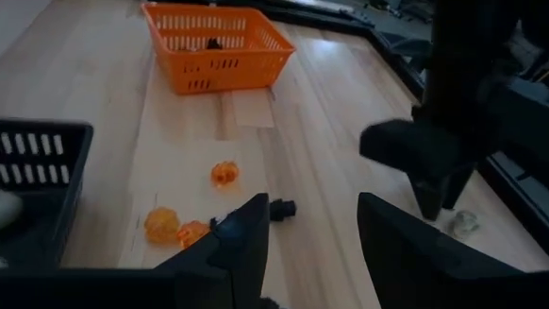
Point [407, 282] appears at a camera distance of 71 mm.
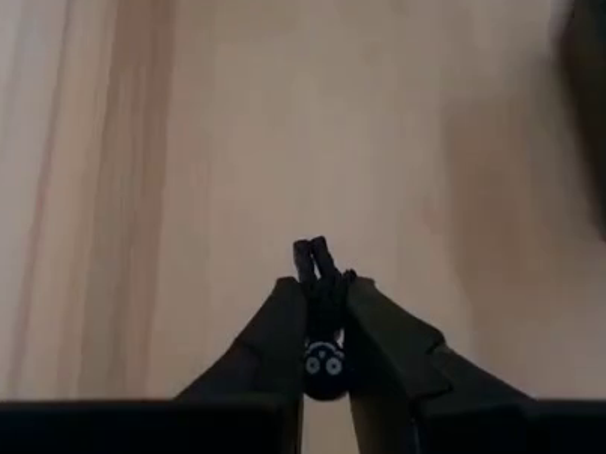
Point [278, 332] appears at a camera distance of 78 mm.
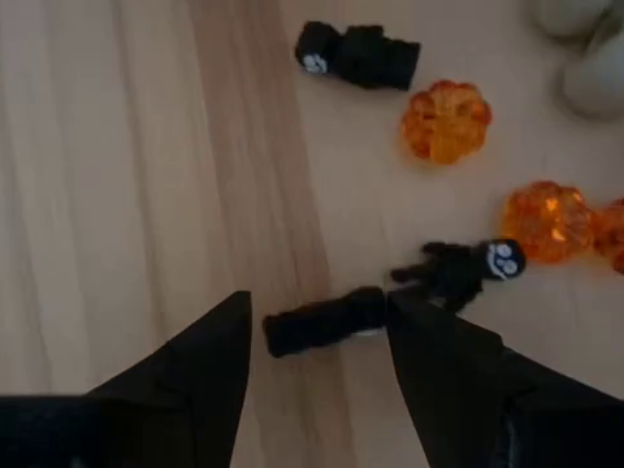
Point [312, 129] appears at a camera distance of 123 mm.
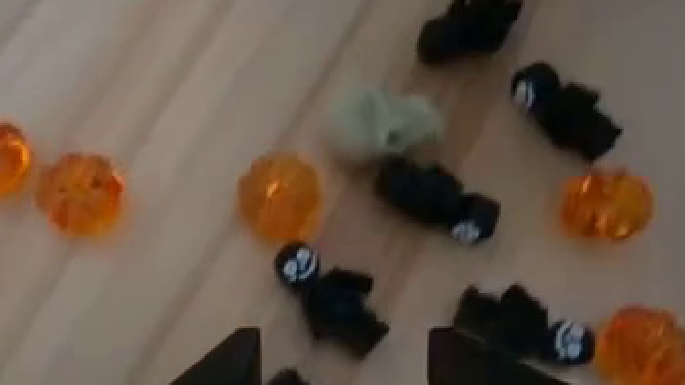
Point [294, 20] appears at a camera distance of 209 mm.
